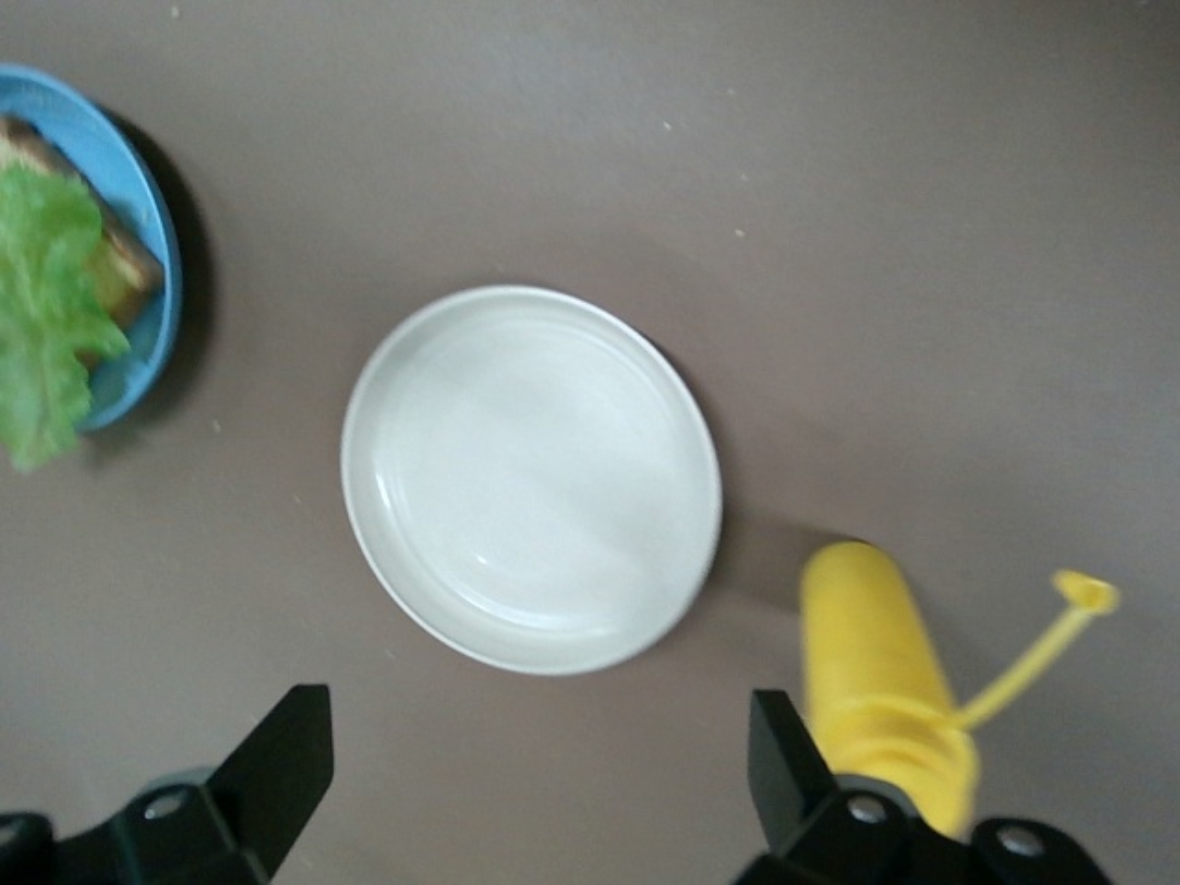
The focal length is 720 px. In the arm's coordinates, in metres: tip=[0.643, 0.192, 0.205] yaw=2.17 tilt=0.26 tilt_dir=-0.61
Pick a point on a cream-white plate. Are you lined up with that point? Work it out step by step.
Cream-white plate: pixel (530, 474)
Going straight down, the gripper lands at: (666, 486)
Gap right in the image ≈ -0.072 m
Gap up in the image ≈ 0.001 m
Image right, in the arm's axes = (cos(yaw), sin(yaw)) = (cos(2.17), sin(2.17)) = (-0.564, 0.826)
Image up, in the arm's axes = (-sin(yaw), cos(yaw)) = (-0.826, -0.564)
Move = gap right · image right + gap up · image up = -0.072 · (-0.564, 0.826) + 0.001 · (-0.826, -0.564) = (0.040, -0.060) m
New position = tip + move = (0.643, 0.192) + (0.040, -0.060) = (0.683, 0.132) m
Distance to move = √(0.040² + (-0.060)²) = 0.072 m
Lined up (within 0.02 m)? 0.072 ≥ 0.02, so no
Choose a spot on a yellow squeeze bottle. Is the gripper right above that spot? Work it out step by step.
Yellow squeeze bottle: pixel (887, 719)
Going straight down, the gripper lands at: (666, 486)
Gap right in the image ≈ 0.085 m
Gap up in the image ≈ -0.034 m
Image right, in the arm's axes = (cos(yaw), sin(yaw)) = (cos(2.17), sin(2.17)) = (-0.564, 0.826)
Image up, in the arm's axes = (-sin(yaw), cos(yaw)) = (-0.826, -0.564)
Move = gap right · image right + gap up · image up = 0.085 · (-0.564, 0.826) + (-0.034) · (-0.826, -0.564) = (-0.020, 0.089) m
New position = tip + move = (0.643, 0.192) + (-0.020, 0.089) = (0.623, 0.281) m
Distance to move = √((-0.020)² + 0.089²) = 0.091 m
Lined up (within 0.02 m)? 0.091 ≥ 0.02, so no
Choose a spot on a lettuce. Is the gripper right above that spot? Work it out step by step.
Lettuce: pixel (56, 323)
Going straight down, the gripper lands at: (666, 486)
Gap right in the image ≈ -0.340 m
Gap up in the image ≈ 0.080 m
Image right, in the arm's axes = (cos(yaw), sin(yaw)) = (cos(2.17), sin(2.17)) = (-0.564, 0.826)
Image up, in the arm's axes = (-sin(yaw), cos(yaw)) = (-0.826, -0.564)
Move = gap right · image right + gap up · image up = -0.340 · (-0.564, 0.826) + 0.080 · (-0.826, -0.564) = (0.126, -0.326) m
New position = tip + move = (0.643, 0.192) + (0.126, -0.326) = (0.769, -0.134) m
Distance to move = √(0.126² + (-0.326)²) = 0.350 m
Lined up (within 0.02 m)? 0.350 ≥ 0.02, so no
